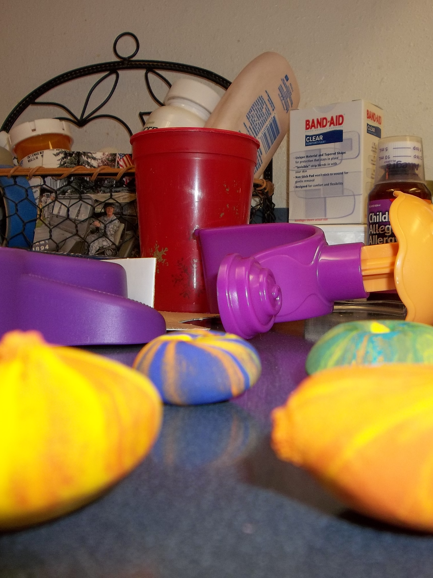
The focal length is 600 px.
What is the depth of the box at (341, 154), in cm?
53.8
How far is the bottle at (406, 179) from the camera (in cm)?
47.8
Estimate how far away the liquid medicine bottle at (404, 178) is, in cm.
47.8
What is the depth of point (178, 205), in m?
0.359
